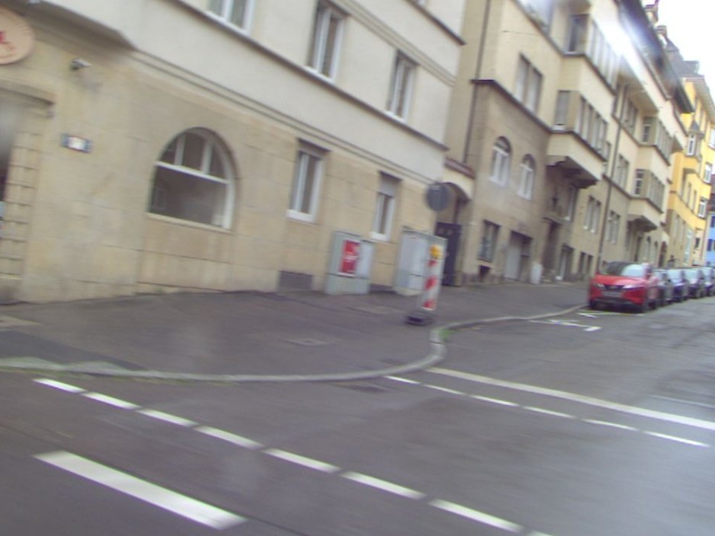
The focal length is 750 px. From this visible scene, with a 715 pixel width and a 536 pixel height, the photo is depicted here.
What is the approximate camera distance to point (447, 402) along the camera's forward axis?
895cm

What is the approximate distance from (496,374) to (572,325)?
9365mm

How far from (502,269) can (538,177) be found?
15.1 ft

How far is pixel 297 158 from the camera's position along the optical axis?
55.6 ft

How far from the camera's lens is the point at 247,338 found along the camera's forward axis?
11.2 m

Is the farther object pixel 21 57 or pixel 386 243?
pixel 386 243

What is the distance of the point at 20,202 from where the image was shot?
36.9ft

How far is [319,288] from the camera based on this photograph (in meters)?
18.2

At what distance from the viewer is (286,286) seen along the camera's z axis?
17386 millimetres

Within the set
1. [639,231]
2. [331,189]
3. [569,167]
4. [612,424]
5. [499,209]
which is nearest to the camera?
[612,424]

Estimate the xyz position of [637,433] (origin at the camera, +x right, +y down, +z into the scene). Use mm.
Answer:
(3076, 1748, 8205)

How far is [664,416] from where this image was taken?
953cm

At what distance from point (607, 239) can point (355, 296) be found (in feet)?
91.8

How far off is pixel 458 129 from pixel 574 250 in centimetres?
1341

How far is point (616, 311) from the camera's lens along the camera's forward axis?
25694mm

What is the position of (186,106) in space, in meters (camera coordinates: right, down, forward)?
(-3.13, -2.86, 13.84)

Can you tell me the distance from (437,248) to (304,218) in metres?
5.85

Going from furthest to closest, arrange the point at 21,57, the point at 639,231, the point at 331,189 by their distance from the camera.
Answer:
the point at 639,231 → the point at 331,189 → the point at 21,57

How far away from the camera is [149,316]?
39.3 feet

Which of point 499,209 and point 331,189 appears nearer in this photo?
point 331,189

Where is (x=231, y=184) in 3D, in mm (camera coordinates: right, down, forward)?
(-2588, -1654, 15518)

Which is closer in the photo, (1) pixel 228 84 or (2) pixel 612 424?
(2) pixel 612 424

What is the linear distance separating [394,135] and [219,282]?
755 cm
